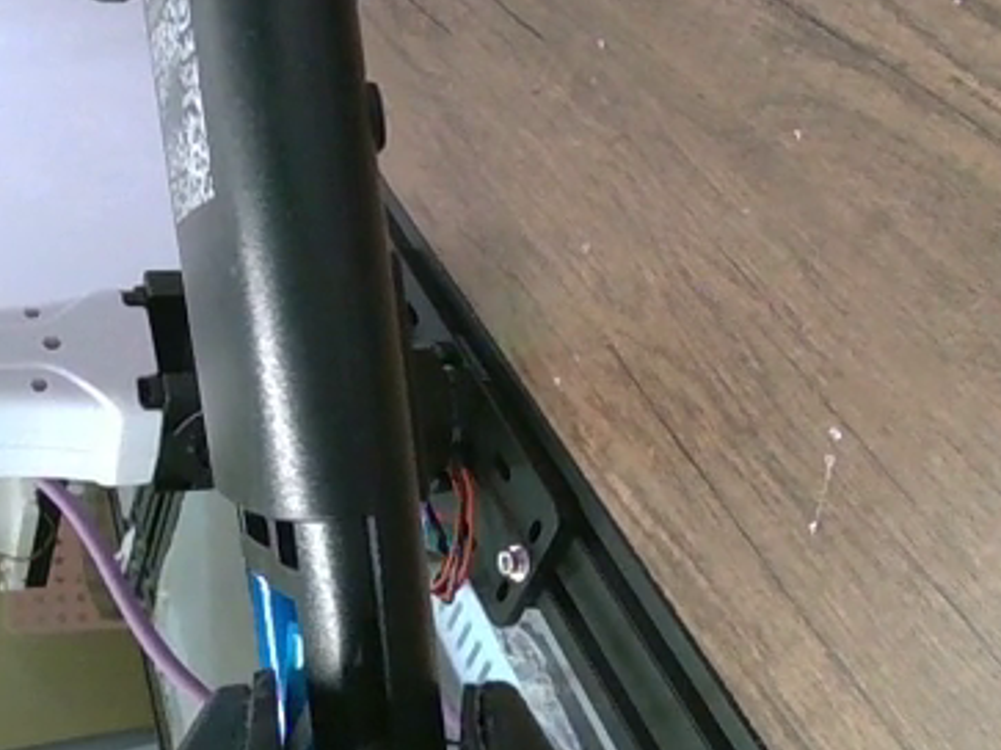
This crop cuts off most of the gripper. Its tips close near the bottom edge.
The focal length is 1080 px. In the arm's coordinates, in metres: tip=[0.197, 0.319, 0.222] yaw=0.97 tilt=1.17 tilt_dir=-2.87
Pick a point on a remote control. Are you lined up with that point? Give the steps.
Remote control: at (266, 252)
Going straight down, the gripper lands: right of the image
Offset right in the image ~ 0.013 m (as if seen from straight overhead; perspective puts the point's pixel left of the landing spot)
Offset up in the image ~ 0.039 m
Image right, in the arm's axes = (cos(yaw), sin(yaw)) = (cos(0.97), sin(0.97)) = (0.565, 0.825)
Image up, in the arm's axes = (-sin(yaw), cos(yaw)) = (-0.825, 0.565)
Move = offset right * image right + offset up * image up = 0.013 * (0.565, 0.825) + 0.039 * (-0.825, 0.565) = (-0.025, 0.033) m
Goal = tip + move = (0.197, 0.319) + (-0.025, 0.033) = (0.172, 0.352) m
Length of the move = sqrt((-0.025)**2 + 0.033**2) = 0.041 m
Lined up (within 0.02 m)? 0.041 >= 0.02, so no
